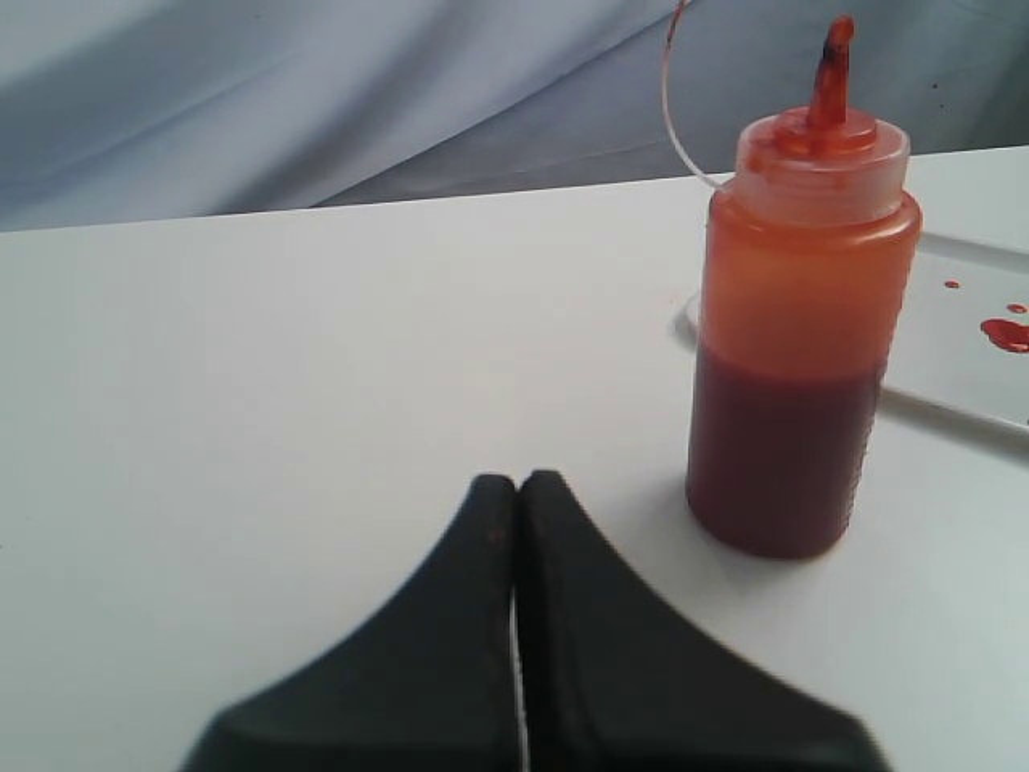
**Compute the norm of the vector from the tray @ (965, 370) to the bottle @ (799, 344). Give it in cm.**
About 22.5 centimetres.

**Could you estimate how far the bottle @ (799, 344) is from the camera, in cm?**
About 28.6 centimetres.

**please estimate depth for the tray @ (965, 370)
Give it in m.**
About 0.451 metres.

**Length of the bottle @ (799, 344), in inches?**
About 7.6 inches.

